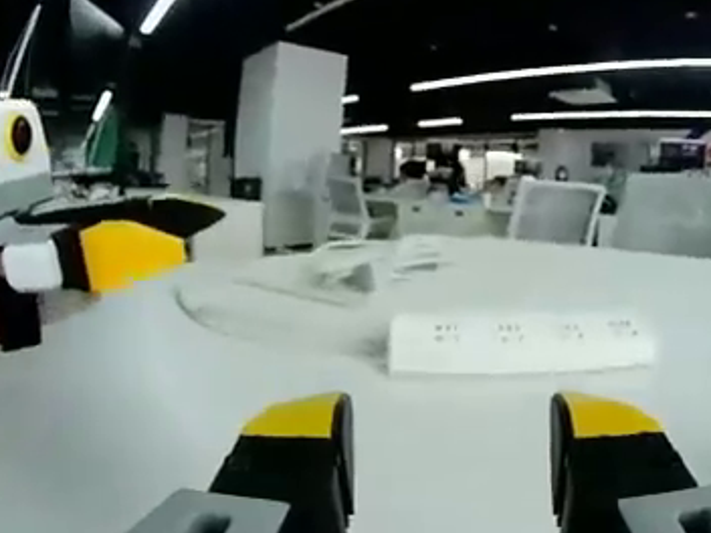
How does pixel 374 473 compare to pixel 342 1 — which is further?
pixel 342 1

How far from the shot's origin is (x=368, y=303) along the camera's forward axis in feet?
1.56

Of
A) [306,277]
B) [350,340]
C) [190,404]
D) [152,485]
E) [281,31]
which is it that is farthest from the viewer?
[281,31]

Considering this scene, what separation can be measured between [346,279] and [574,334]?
31.4 centimetres

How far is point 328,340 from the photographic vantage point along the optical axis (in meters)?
0.37

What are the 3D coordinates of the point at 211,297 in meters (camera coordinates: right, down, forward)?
(-0.168, 0.039, 0.475)

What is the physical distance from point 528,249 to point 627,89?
410.1 centimetres

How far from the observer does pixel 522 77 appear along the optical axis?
160.48 inches

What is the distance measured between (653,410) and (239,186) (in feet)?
15.98

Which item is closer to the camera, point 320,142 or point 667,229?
point 667,229

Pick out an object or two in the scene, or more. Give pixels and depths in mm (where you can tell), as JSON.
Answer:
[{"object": "white power strip", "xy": [518, 338], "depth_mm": 282}, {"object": "white desk", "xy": [73, 439]}]

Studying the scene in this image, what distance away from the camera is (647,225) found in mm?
971

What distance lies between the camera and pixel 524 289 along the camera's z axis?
0.54 metres

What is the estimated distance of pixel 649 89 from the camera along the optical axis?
3.48m

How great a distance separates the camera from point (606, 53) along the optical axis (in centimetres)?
351.1

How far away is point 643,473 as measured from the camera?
0.206 feet

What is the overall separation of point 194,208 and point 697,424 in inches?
12.78

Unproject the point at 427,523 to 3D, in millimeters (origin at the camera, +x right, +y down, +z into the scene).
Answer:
(23, 106, 150)
